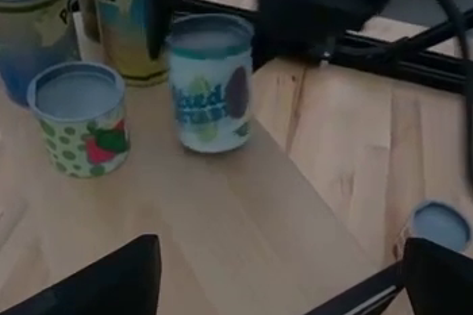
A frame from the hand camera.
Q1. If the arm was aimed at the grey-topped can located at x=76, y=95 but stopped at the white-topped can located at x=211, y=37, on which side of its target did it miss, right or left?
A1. Right.

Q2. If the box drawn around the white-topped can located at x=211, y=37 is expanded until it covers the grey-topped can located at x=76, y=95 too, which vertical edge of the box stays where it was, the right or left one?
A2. Right.

